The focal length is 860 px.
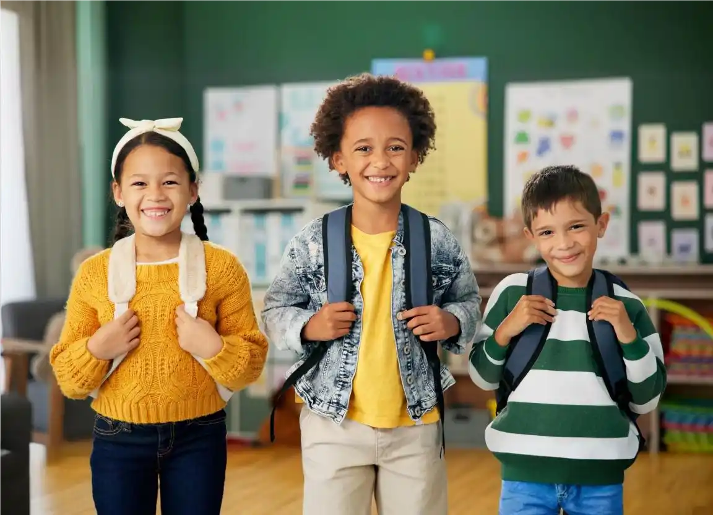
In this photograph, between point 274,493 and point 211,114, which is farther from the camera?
point 211,114

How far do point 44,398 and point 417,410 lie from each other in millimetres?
3094

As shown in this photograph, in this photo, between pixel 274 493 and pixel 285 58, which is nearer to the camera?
pixel 274 493

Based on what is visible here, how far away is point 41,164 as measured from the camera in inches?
184

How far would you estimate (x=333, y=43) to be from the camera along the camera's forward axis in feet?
17.4

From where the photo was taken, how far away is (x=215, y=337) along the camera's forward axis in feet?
5.19

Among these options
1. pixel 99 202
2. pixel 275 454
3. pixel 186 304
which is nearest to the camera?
pixel 186 304

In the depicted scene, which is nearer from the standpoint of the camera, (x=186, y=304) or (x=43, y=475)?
(x=186, y=304)

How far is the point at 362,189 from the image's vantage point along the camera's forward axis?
166 cm

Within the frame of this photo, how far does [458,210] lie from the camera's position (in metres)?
4.90

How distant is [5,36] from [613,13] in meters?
3.33

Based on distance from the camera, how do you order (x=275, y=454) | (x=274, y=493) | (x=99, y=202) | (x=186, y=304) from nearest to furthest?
(x=186, y=304) < (x=274, y=493) < (x=275, y=454) < (x=99, y=202)

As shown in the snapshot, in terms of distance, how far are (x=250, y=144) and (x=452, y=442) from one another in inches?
86.4

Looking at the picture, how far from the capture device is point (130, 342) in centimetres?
157

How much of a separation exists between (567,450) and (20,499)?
1.63 m

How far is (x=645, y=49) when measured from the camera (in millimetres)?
4871

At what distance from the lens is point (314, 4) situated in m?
5.34

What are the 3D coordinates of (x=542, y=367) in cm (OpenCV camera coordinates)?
(36, 21, 165)

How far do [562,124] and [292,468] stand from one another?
2476 mm

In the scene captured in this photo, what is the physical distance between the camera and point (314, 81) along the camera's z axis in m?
5.30

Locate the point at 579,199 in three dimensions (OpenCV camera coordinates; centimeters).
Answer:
(44, -11, 168)

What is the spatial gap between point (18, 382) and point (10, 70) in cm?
162

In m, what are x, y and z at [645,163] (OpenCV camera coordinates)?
(1.63, -0.53, 4.86)
